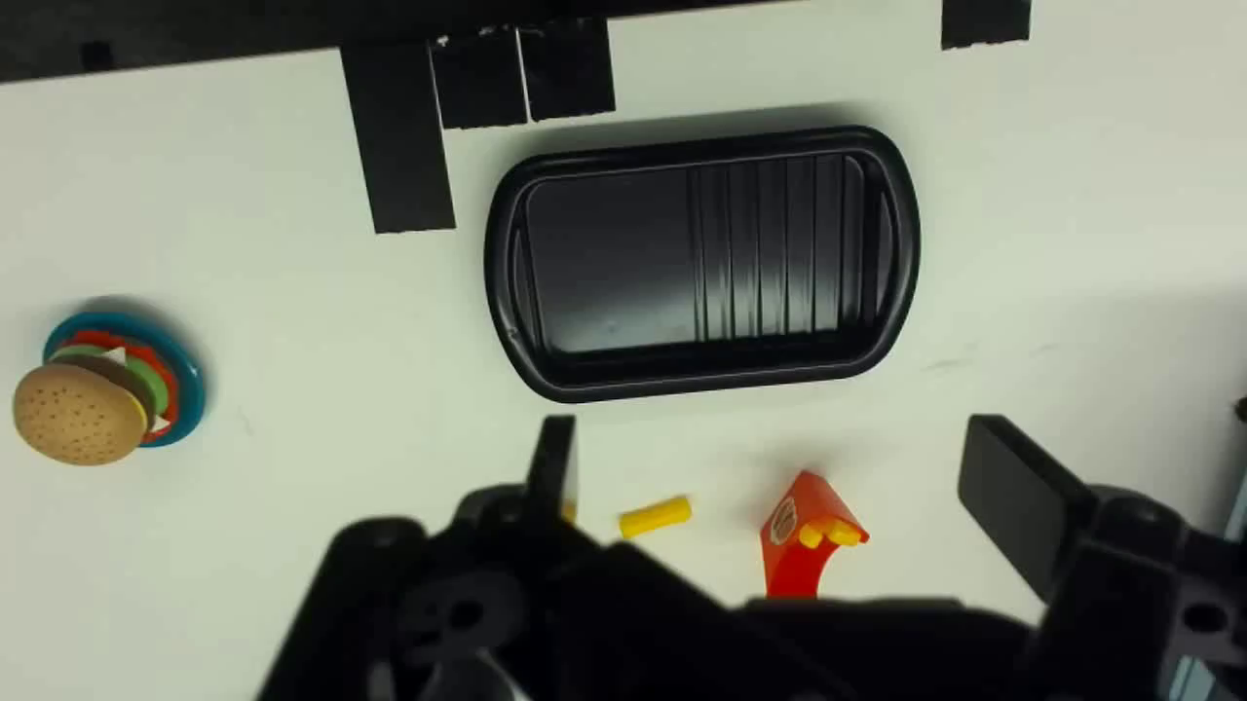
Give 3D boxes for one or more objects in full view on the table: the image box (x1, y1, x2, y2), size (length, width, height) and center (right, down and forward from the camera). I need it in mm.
- black rectangular tray: [485, 127, 919, 403], [254, 150, 27], [48, -51, 443] mm

